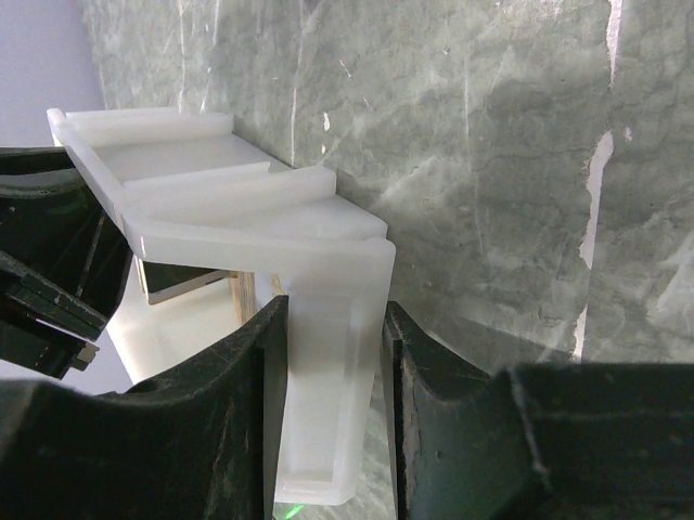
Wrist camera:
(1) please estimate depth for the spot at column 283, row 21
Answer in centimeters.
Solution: 16.9 centimeters
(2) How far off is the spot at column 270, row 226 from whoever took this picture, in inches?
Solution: 5.4 inches
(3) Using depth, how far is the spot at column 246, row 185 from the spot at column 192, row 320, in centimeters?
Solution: 13.4 centimeters
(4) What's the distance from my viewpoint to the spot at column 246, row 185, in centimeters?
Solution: 14.4 centimeters
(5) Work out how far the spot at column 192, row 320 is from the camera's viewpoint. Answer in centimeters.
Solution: 24.8 centimeters
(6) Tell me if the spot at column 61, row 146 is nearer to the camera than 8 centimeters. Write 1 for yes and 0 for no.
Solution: 0
